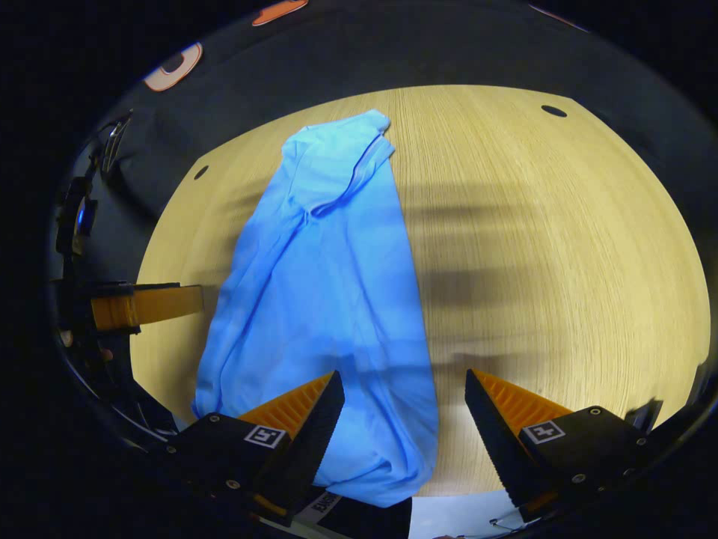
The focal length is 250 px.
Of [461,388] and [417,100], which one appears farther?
[417,100]

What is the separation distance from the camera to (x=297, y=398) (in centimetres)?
11.0

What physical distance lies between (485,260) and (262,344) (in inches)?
8.88

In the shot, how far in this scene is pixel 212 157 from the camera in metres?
0.54

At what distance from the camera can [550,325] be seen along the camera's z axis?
142 millimetres

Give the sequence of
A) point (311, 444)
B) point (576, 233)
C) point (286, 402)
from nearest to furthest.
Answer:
point (311, 444) → point (286, 402) → point (576, 233)

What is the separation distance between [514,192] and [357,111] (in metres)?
0.37

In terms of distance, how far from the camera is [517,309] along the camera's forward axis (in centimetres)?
15.9

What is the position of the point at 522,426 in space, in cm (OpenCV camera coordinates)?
(6.3, 7.4, 6.0)

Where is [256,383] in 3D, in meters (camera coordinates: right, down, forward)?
(-0.104, 0.122, 0.194)

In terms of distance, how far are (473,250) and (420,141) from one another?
0.21m

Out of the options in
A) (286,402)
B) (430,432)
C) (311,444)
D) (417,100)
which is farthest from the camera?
(417,100)

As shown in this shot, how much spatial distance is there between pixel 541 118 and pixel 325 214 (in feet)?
1.36

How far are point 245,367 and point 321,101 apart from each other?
0.64 metres

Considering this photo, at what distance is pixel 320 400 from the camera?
0.358ft

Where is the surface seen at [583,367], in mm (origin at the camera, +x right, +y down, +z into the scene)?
(180, 93, 115)

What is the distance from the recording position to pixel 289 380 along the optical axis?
0.19 metres

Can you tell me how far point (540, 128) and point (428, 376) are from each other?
430mm

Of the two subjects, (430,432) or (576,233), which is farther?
(576,233)

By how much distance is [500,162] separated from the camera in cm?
22.7

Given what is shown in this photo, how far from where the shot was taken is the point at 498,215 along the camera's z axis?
200mm

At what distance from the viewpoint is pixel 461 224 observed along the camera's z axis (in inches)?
8.23

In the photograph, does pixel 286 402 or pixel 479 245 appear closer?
pixel 286 402
